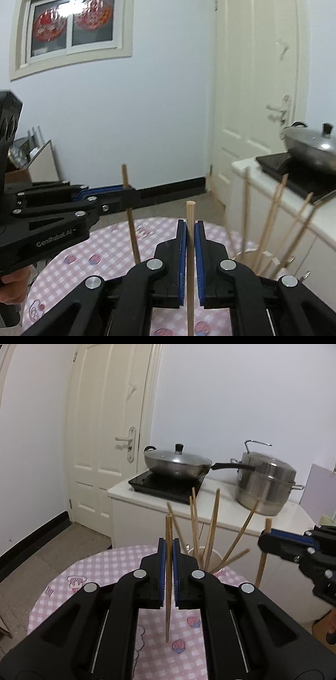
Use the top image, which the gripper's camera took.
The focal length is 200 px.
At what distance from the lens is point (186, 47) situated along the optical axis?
144.3cm

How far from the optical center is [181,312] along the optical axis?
28.2 cm

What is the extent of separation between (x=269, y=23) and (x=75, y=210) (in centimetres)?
130.4

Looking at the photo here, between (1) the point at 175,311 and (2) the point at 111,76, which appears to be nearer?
(1) the point at 175,311

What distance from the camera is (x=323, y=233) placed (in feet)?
1.105

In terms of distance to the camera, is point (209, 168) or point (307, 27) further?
point (209, 168)

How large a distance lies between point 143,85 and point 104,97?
12.65 inches

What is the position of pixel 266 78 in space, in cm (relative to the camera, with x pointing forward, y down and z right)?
(99.3, -55.0, 57.5)

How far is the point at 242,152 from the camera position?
1374 mm

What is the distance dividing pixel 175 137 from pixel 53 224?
5.528 feet

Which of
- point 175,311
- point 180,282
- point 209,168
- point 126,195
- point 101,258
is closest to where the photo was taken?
point 180,282

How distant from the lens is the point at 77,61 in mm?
1272

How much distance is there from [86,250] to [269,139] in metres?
1.113

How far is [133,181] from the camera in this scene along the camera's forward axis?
180.0 cm

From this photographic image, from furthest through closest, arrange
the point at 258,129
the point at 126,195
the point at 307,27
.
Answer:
the point at 258,129 → the point at 307,27 → the point at 126,195

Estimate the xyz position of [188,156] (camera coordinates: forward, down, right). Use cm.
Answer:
(186.0, -10.4, 18.7)

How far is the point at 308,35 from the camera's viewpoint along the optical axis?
2.038 ft

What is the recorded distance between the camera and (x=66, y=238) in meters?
0.105

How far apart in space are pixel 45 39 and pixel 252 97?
1.709 meters

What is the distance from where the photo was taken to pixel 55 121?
139.5 cm

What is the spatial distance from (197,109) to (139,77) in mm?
581

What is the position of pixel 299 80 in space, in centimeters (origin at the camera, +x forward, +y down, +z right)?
(76.9, -45.7, 64.8)

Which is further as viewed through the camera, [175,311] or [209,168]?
[209,168]
